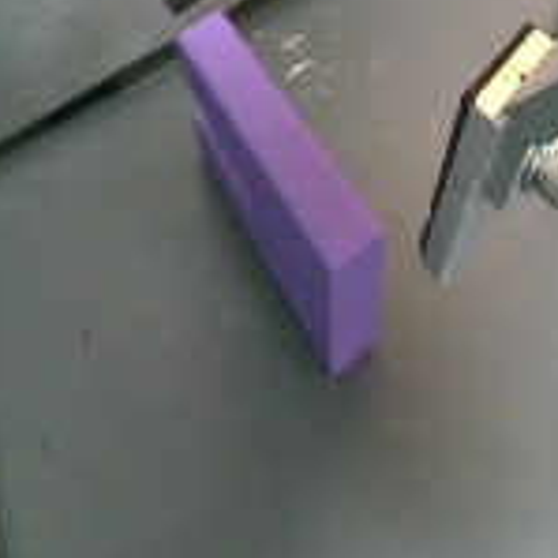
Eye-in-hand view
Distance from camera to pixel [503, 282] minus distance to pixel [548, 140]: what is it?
approximately 0.130 m
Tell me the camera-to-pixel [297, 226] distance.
approximately 0.182 m
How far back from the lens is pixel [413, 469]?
approximately 0.200 m
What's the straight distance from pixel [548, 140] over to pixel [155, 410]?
approximately 0.158 m
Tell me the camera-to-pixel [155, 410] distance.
approximately 0.215 m
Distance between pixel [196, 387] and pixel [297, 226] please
approximately 0.065 m
